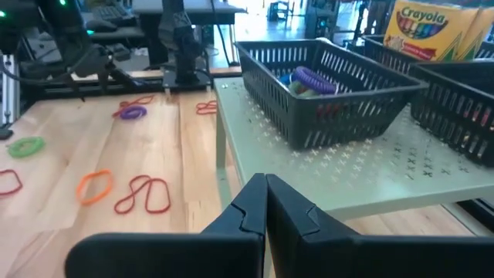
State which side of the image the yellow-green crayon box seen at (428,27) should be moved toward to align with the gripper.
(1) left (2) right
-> 1
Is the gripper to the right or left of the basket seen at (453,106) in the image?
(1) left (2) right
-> 1
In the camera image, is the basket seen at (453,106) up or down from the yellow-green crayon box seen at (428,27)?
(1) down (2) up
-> 1
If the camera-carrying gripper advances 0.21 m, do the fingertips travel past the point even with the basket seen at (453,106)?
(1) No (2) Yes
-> 2
